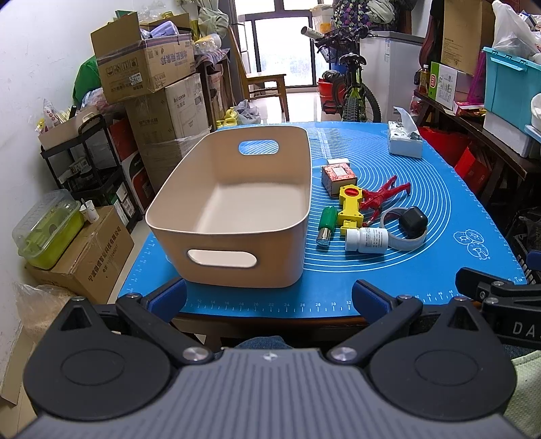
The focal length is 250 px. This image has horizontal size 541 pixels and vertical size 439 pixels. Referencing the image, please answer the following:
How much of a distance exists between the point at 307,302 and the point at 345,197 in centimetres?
20.7

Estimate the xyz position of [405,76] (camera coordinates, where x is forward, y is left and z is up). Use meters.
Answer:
(1.270, -0.869, 0.943)

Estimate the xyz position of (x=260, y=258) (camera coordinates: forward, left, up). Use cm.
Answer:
(27.2, 1.2, -4.0)

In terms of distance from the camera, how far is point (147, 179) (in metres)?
1.247

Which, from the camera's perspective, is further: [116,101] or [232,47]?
[232,47]

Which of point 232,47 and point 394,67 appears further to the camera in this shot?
point 232,47

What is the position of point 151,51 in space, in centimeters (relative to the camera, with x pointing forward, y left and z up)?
(74.2, 46.9, 66.9)

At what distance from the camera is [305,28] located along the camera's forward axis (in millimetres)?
1215

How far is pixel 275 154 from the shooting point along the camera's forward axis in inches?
19.40

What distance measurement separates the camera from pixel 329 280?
330 mm

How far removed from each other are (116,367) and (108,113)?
1274mm

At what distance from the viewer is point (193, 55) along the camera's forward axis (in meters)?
1.092

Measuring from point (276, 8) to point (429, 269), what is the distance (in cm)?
335.9

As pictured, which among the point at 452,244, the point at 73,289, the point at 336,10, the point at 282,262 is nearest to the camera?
the point at 282,262

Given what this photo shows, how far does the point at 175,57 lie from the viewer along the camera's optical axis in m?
0.926

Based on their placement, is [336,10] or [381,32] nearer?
[381,32]

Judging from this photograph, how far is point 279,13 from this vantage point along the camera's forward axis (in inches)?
91.96

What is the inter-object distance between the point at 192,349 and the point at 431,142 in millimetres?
1415

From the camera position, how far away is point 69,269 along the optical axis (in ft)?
2.191

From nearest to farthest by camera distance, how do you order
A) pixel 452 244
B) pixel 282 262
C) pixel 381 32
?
pixel 282 262
pixel 452 244
pixel 381 32

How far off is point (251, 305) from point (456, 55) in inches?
54.72

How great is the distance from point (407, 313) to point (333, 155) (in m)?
0.569

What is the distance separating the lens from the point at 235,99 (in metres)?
2.128
